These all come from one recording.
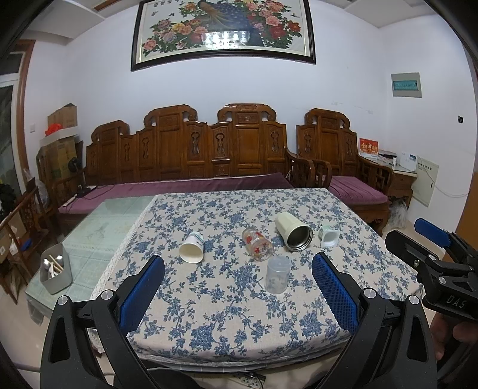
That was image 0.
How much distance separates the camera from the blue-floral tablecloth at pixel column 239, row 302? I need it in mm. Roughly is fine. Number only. 381
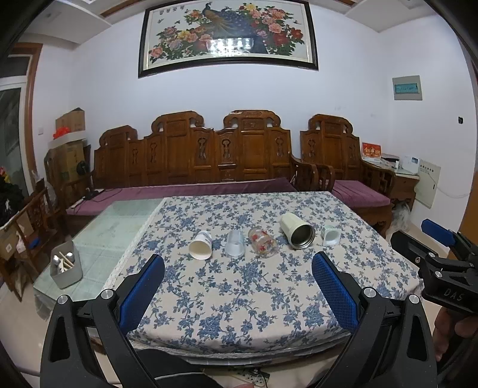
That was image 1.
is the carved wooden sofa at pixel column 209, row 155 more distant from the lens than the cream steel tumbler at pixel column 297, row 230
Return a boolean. True
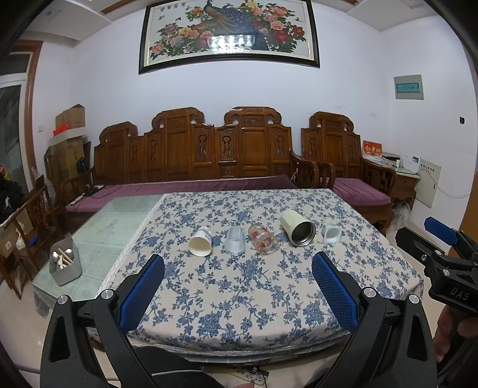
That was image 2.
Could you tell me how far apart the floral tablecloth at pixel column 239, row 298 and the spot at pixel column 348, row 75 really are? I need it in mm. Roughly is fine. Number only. 2188
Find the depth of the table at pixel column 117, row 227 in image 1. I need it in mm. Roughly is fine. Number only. 709
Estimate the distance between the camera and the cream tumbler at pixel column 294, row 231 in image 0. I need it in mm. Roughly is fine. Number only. 556
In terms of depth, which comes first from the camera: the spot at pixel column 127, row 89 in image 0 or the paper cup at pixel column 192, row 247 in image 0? paper cup at pixel column 192, row 247 in image 0
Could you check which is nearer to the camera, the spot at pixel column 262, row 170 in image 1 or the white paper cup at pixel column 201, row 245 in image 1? white paper cup at pixel column 201, row 245 in image 1
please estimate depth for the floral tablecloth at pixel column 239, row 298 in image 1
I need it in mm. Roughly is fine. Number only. 397
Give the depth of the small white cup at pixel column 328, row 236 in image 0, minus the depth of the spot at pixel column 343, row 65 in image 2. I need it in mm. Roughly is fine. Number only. -768
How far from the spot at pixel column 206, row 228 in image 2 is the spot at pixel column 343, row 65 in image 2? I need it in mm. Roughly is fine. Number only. 2090
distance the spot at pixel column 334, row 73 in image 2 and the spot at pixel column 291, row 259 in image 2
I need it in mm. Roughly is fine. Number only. 1915
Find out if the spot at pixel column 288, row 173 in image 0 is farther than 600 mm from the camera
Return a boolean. True
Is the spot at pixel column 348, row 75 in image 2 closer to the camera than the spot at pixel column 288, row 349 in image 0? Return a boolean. False
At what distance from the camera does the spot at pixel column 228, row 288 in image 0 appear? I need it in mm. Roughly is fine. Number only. 418
